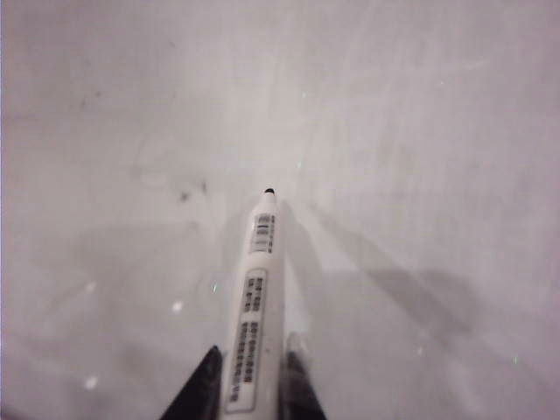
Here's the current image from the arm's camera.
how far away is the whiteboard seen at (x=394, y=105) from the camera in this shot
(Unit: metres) approx. 0.175 m
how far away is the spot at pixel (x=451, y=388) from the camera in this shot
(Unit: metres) approx. 0.202 m
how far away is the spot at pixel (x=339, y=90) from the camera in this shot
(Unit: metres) approx. 0.181 m
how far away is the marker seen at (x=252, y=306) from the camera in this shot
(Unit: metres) approx. 0.108 m
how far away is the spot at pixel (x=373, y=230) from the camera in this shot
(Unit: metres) approx. 0.193 m
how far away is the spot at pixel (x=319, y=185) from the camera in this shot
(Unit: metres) approx. 0.197 m
